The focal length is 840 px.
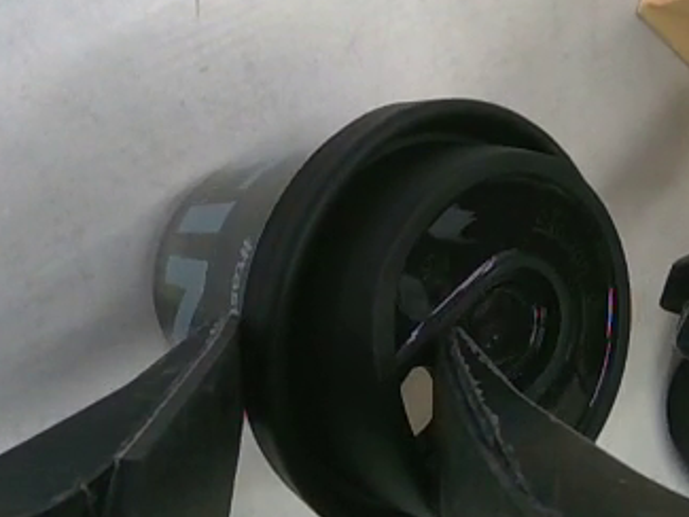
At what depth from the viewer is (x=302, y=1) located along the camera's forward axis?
25.4 centimetres

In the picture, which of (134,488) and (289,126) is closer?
(134,488)

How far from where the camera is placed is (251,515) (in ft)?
0.80

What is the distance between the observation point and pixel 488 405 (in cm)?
10.2

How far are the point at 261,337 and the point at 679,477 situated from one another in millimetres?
271

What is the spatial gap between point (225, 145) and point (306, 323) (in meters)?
0.12

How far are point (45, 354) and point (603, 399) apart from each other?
13.8 cm

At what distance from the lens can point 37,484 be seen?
0.08 metres

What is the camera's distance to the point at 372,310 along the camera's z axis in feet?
0.43

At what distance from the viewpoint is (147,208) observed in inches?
9.02

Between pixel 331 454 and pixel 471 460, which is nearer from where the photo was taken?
pixel 471 460

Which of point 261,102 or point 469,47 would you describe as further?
point 469,47

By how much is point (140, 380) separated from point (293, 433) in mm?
35

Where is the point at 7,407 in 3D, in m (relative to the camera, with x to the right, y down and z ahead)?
(-0.084, 0.037, 0.210)

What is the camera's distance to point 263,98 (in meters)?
0.25

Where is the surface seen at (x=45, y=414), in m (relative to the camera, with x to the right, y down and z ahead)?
(-0.077, 0.040, 0.215)

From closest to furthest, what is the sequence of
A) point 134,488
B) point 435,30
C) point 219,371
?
point 134,488, point 219,371, point 435,30

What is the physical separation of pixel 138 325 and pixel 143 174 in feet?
0.13

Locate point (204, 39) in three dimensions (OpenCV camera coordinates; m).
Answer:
(-0.040, -0.063, 0.238)

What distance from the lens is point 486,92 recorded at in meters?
0.29

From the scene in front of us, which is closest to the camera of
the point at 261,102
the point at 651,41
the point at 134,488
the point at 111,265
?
the point at 134,488

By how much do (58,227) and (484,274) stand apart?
0.12 metres

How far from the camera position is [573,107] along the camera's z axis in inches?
12.33
